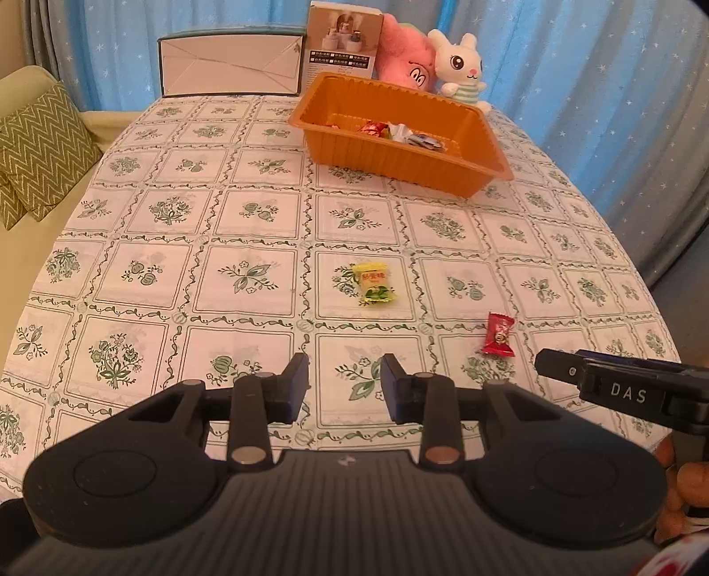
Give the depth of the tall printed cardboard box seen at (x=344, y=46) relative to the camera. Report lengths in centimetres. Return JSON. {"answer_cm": 50}
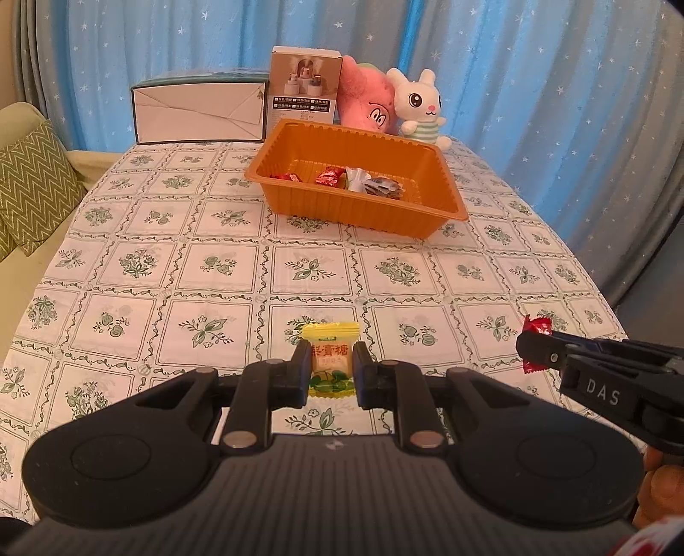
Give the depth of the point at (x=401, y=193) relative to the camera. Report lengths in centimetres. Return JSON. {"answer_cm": 47}
